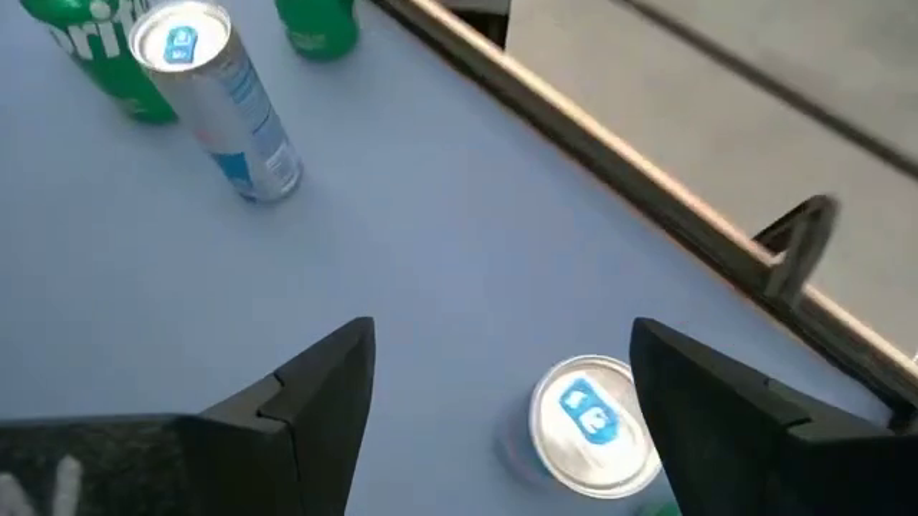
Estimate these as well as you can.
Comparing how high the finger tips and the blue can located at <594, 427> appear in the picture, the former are higher.
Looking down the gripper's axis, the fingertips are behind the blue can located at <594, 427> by 0.046 m.
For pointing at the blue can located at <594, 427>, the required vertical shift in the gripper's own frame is down.
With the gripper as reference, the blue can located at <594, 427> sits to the right.
